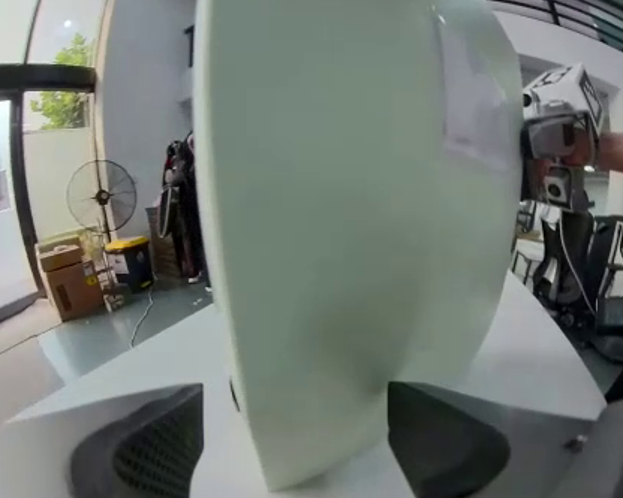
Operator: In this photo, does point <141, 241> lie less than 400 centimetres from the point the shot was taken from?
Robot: yes
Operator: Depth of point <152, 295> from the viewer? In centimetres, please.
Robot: 189.4 centimetres
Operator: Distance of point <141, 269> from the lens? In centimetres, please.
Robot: 195.3 centimetres
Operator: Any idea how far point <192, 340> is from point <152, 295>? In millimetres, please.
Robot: 2195 millimetres
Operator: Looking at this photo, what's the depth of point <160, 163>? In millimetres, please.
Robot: 2580 millimetres
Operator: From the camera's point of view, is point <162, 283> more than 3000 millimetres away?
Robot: no
